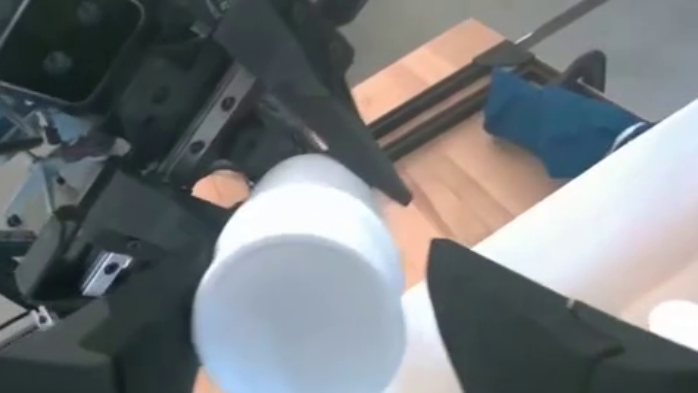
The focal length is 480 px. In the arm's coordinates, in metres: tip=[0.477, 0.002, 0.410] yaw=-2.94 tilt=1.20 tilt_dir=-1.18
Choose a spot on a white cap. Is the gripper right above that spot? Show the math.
White cap: pixel (685, 323)
Where the gripper would land: (326, 264)
Error right in the picture ≈ 0.154 m
Error up in the picture ≈ 0.103 m, ignoring height (the point only appears below the landing spot because of the viewpoint)
Picture right, in the arm's axes = (cos(yaw), sin(yaw)) = (cos(-2.94), sin(-2.94)) = (-0.980, -0.200)
Picture up, in the arm's axes = (-sin(yaw), cos(yaw)) = (0.200, -0.980)
Move = error right × picture right + error up × picture up = 0.154 × (-0.980, -0.200) + 0.103 × (0.200, -0.980) = (-0.130, -0.132) m
Target = tip + move = (0.477, 0.002) + (-0.130, -0.132) = (0.347, -0.130) m
Distance to move = √((-0.130)² + (-0.132)²) = 0.185 m
Lined up (within 0.02 m)? 0.185 ≥ 0.02, so no
